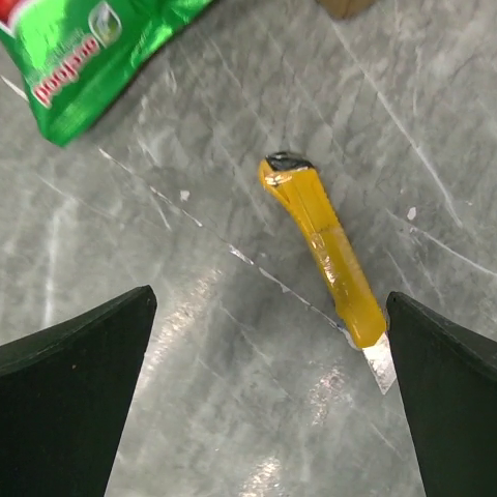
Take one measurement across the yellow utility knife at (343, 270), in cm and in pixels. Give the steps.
Real span ≈ 12.7 cm
Opposite edges: (275, 153), (381, 335)
Span in pixels = √((381 − 275)² + (335 − 153)²) = 211 px
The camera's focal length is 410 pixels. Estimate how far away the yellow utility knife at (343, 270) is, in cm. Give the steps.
Depth = focal length × real span ÷ span in pixels = 410 × 12.7 ÷ 211 = 24.7 cm
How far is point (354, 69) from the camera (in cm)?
26.0
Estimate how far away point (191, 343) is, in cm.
24.6
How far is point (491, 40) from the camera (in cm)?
26.3
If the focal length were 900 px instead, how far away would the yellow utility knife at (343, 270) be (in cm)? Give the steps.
Depth = focal length × real span ÷ span in pixels = 900 × 12.7 ÷ 211 = 54.2 cm
